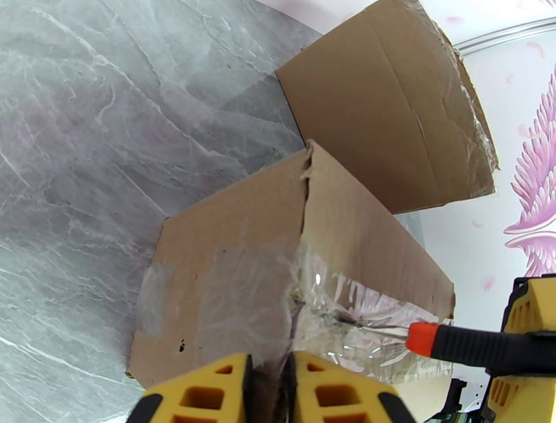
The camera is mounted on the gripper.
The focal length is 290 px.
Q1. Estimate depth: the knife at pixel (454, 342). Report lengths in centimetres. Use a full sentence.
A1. The estimated depth of the knife at pixel (454, 342) from the camera is 8.2cm.

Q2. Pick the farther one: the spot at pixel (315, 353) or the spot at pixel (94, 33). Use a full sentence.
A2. Of the spot at pixel (315, 353) and the spot at pixel (94, 33), the more distant from the viewpoint is the spot at pixel (94, 33).

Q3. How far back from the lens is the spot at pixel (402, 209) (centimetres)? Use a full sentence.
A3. Looking through the camera, the spot at pixel (402, 209) is about 31.2cm away.

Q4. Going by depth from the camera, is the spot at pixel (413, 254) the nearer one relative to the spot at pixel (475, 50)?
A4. Yes

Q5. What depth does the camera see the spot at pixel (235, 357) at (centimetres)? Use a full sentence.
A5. The depth at the spot at pixel (235, 357) is 8.3cm.

